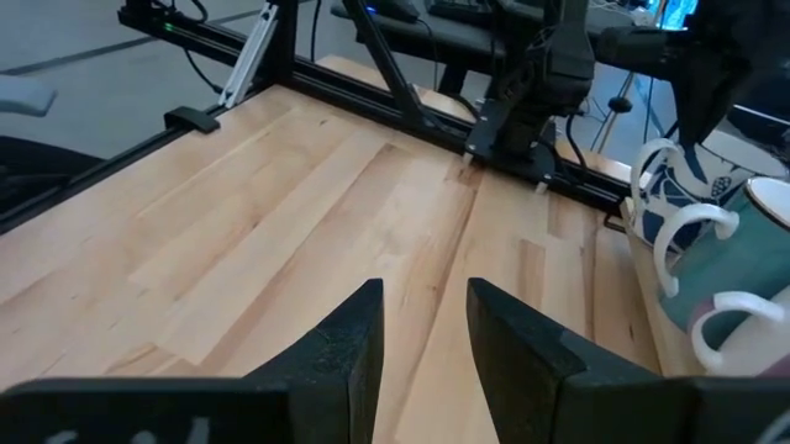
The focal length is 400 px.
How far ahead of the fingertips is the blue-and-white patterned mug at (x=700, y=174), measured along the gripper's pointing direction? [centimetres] ~25.9 centimetres
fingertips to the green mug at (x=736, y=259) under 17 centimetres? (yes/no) no
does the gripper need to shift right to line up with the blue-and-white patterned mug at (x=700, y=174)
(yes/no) yes
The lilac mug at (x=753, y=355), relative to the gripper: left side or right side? right
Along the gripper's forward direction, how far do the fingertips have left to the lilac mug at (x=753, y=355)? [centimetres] ~10.9 centimetres
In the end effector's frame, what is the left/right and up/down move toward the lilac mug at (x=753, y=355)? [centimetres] right: 21.7 centimetres, down: 11.0 centimetres
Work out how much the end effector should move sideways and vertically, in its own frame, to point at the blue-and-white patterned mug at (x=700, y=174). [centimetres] right: 27.1 centimetres, down: 3.0 centimetres
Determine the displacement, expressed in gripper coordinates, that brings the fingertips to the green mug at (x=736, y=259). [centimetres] right: 24.9 centimetres, down: 7.5 centimetres, forward: 17.4 centimetres
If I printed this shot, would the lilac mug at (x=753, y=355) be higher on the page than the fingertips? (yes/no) no
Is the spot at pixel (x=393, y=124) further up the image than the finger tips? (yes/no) yes
